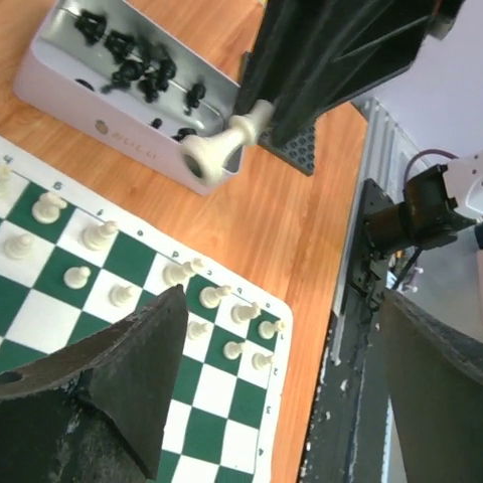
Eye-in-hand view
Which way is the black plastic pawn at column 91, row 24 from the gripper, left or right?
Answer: left
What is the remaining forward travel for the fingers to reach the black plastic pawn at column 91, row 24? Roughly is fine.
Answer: 32 cm
